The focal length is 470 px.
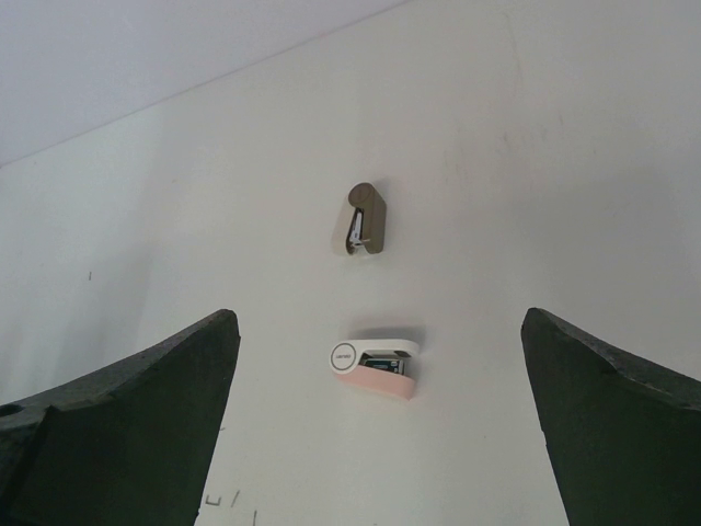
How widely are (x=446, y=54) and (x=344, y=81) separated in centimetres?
12.3

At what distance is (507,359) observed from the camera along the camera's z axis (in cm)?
32.0

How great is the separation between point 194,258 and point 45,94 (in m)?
0.42

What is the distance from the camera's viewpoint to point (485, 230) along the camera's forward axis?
37.4 cm

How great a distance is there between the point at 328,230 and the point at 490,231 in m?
0.16

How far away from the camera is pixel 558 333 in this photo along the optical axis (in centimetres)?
11.6

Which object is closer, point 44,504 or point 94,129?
point 44,504

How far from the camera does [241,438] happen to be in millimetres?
390

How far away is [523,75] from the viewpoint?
43.2 centimetres

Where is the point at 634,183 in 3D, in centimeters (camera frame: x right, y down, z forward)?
(21.2, -5.9, 33.4)

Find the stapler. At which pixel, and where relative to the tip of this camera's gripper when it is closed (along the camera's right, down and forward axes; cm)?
[364, 219], offset (0.3, -5.4, 25.3)

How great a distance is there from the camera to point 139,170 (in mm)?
656

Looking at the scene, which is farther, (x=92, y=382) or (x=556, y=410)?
(x=556, y=410)

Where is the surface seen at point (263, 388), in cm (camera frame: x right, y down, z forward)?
(-7.3, 10.6, 40.3)

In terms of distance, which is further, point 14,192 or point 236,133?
point 14,192

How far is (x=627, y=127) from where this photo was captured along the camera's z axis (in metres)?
0.36

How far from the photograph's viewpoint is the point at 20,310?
2.046 feet

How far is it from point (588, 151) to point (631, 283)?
0.12m
